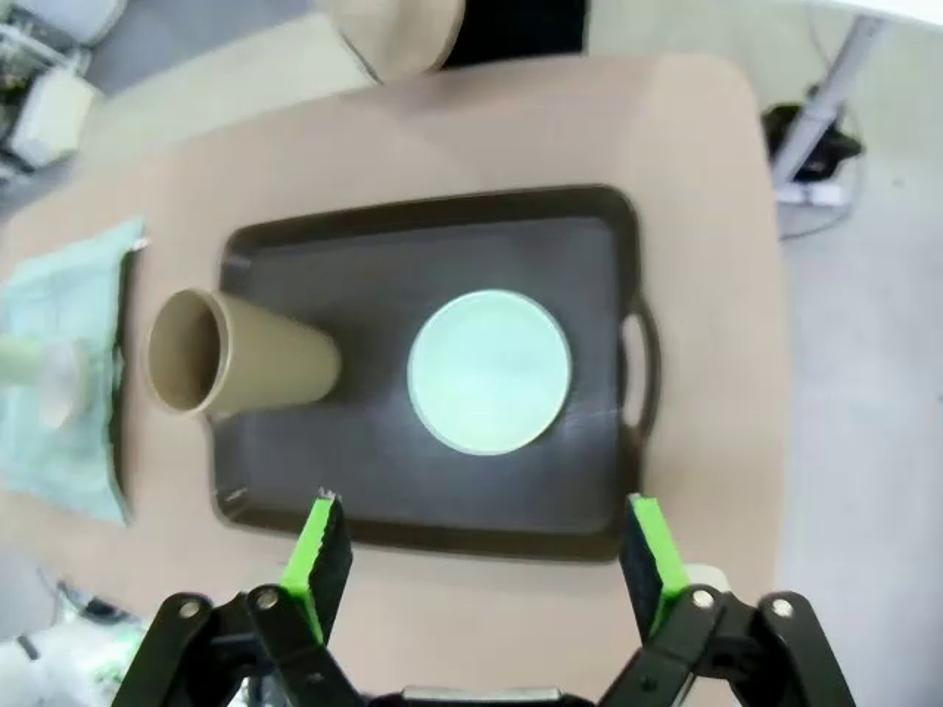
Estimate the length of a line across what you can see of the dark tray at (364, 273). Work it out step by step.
Real span ≈ 28.7 cm
Edges: (423, 546), (434, 200)
Span in the image = √((434 - 423)² + (546 - 200)²) = 346 px
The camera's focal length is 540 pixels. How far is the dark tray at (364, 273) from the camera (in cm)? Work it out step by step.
Depth = focal length × real span / span in the image = 540 × 28.7 / 346 = 44.8 cm
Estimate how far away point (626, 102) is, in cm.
42.2
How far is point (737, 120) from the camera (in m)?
0.395
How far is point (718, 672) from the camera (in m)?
0.088
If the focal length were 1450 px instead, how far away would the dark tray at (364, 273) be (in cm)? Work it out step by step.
Depth = focal length × real span / span in the image = 1450 × 28.7 / 346 = 120.3 cm
